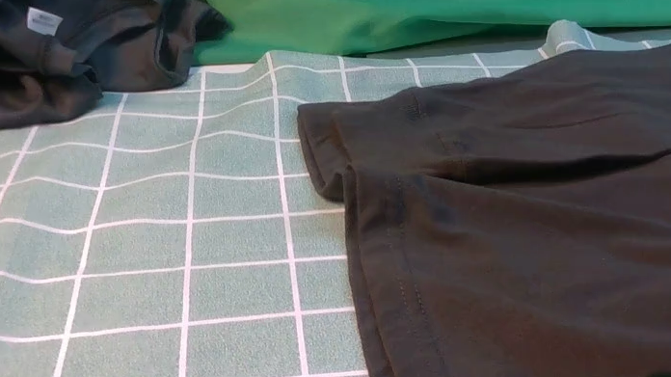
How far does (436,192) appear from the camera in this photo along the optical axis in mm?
445

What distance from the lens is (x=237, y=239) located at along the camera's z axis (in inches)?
16.53

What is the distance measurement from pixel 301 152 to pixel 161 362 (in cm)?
17.4

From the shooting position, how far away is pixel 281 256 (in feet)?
1.343

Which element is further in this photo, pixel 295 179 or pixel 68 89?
pixel 68 89

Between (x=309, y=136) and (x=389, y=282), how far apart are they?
0.464 ft

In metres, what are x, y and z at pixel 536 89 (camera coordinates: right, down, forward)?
(0.126, -0.062, 0.543)

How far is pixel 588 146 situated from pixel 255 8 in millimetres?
247

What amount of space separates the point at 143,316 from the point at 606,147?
26.8cm

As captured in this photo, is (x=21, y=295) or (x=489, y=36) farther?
(x=489, y=36)

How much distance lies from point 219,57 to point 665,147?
295 mm

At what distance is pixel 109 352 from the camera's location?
14.01 inches

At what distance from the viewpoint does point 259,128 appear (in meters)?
0.514

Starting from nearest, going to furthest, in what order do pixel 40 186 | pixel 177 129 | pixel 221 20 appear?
pixel 40 186 → pixel 177 129 → pixel 221 20

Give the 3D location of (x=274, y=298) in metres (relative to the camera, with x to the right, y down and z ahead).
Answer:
(-0.027, 0.049, 0.384)

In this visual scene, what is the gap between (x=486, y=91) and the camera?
21.32 inches

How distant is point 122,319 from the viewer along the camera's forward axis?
373 millimetres

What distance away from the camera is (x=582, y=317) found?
360mm

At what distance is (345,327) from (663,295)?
5.46 inches

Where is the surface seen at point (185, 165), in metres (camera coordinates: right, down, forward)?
(-0.081, -0.012, 0.479)

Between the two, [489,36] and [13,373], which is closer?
[13,373]

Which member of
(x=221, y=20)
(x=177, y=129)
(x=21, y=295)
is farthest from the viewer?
(x=221, y=20)

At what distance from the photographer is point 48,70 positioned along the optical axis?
20.04 inches
